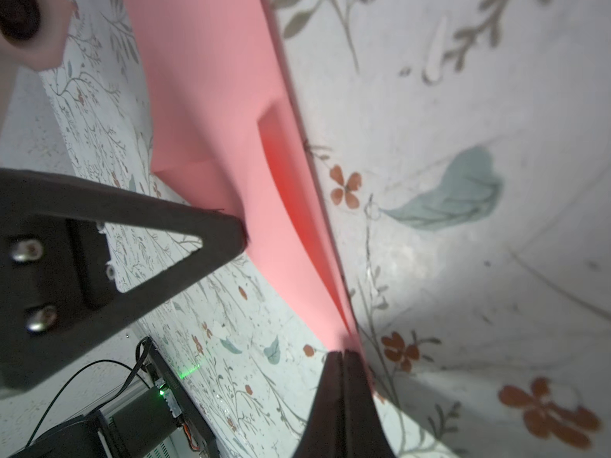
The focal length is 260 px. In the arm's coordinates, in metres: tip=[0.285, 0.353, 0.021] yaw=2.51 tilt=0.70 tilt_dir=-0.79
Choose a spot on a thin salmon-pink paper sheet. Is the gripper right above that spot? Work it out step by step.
Thin salmon-pink paper sheet: at (228, 153)
Going straight down, the gripper lands at: (349, 359)
Gap right in the picture ≈ -0.060 m
Gap up in the picture ≈ 0.067 m
Picture right, in the arm's axes = (cos(yaw), sin(yaw)) = (cos(2.51), sin(2.51)) = (-0.807, 0.590)
Picture up, in the arm's axes = (-sin(yaw), cos(yaw)) = (-0.590, -0.807)
Move = gap right × picture right + gap up × picture up = -0.060 × (-0.807, 0.590) + 0.067 × (-0.590, -0.807) = (0.009, -0.089) m
Target = tip + move = (0.285, 0.353) + (0.009, -0.089) = (0.294, 0.264) m
Length of the move = √(0.009² + (-0.089)²) = 0.089 m
Lined up (within 0.02 m)? 0.089 ≥ 0.02, so no
